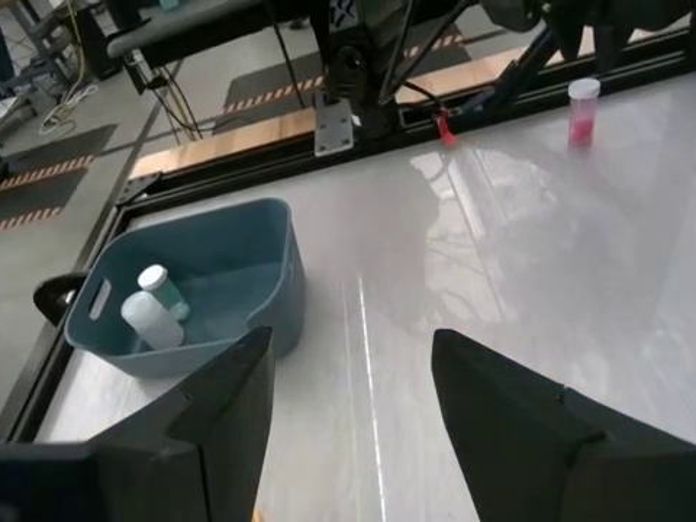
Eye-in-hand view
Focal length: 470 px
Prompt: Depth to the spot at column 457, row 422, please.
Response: about 94 mm

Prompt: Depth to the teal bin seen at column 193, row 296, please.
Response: about 491 mm

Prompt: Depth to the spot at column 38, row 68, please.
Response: about 4031 mm

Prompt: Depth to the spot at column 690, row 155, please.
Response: about 458 mm

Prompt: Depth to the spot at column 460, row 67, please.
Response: about 691 mm

